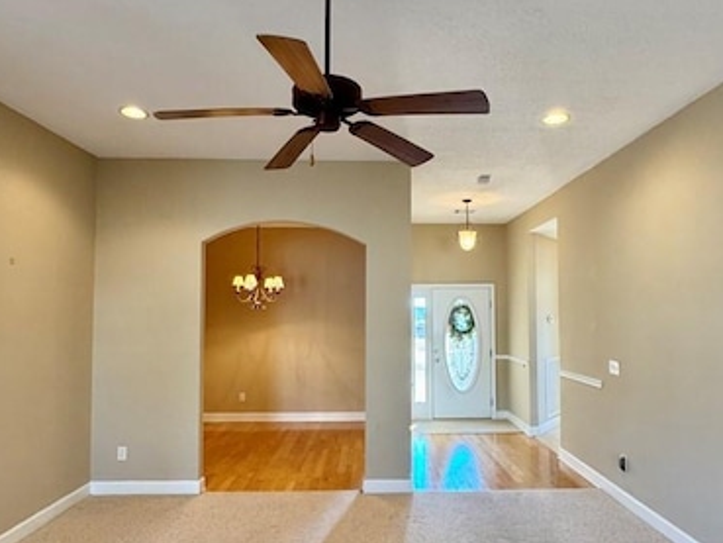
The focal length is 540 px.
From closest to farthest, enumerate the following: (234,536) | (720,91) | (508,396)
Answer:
(720,91) → (234,536) → (508,396)

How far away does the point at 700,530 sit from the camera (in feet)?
10.3

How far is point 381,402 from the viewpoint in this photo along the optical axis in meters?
4.50

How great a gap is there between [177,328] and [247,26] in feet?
9.22

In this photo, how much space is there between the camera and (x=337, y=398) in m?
7.77

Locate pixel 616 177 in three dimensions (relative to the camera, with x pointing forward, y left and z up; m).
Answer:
(4.36, -2.08, 0.76)

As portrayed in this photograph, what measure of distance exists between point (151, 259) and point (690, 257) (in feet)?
13.3

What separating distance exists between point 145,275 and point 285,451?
2685mm

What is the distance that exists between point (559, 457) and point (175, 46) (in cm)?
511

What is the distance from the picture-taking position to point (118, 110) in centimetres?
363

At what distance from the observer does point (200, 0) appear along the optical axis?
2367 millimetres

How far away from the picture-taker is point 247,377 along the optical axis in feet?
25.6

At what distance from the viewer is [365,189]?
469cm

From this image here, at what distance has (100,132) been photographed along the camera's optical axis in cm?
408

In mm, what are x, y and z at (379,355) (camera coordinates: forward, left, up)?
(4535, -156, -717)

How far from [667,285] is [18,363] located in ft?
14.4

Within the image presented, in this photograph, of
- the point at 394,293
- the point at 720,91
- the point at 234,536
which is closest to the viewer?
the point at 720,91

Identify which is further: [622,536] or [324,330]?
[324,330]

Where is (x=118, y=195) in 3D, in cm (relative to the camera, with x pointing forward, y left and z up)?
(470, 205, 64)

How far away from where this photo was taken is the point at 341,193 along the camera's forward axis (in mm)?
4692

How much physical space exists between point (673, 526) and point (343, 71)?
3.52 m

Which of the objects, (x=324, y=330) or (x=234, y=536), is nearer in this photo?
(x=234, y=536)

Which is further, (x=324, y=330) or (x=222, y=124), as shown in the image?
(x=324, y=330)
